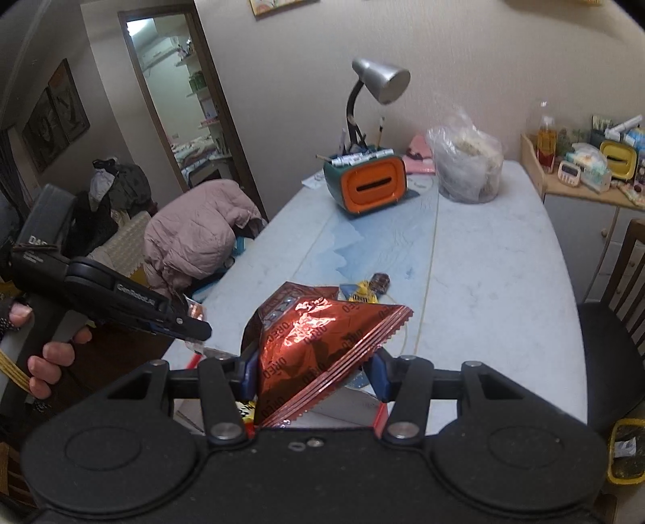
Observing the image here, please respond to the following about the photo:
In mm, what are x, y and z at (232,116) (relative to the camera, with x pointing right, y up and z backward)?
(-413, 767, -1276)

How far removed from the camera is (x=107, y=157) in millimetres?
1794

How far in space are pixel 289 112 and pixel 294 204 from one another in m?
0.53

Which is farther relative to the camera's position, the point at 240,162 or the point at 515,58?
the point at 240,162

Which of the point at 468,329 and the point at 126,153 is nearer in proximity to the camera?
the point at 468,329

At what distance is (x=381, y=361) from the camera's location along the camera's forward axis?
10.3 cm

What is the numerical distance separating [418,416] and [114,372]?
6.641ft

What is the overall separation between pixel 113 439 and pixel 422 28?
3.935ft

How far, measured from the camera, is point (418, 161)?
0.97m

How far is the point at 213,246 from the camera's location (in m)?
1.12

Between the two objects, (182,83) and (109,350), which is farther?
(182,83)

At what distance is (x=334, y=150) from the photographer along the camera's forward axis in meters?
1.22

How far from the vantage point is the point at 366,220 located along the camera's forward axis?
0.77m

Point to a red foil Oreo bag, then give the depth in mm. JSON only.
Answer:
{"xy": [319, 343], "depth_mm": 115}

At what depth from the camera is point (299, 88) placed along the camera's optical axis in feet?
3.52

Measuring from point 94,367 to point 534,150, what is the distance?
8.545 feet

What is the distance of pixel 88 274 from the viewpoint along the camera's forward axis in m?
0.16

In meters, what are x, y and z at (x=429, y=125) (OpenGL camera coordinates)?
(0.427, 0.568, -0.987)

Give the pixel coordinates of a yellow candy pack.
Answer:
[363, 296]
